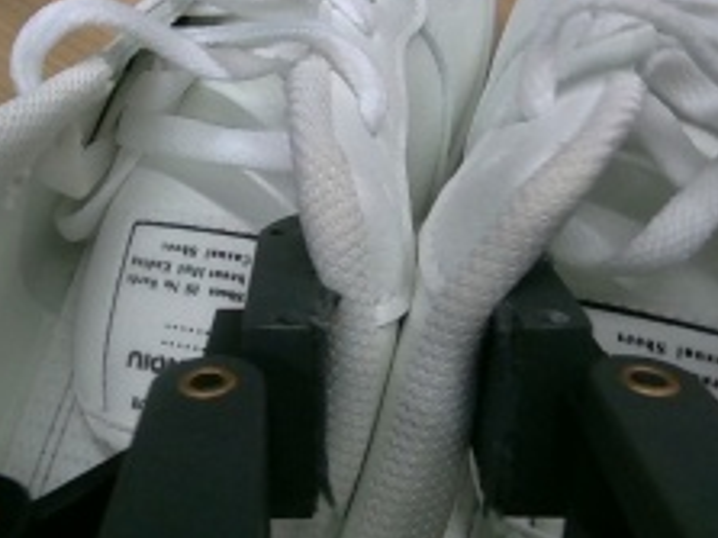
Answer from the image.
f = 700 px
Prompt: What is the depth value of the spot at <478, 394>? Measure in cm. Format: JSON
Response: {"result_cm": 8.8}

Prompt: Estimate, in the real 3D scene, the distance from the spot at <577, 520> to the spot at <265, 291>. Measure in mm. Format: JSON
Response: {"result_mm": 42}

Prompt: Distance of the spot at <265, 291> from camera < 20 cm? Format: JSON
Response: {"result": true}

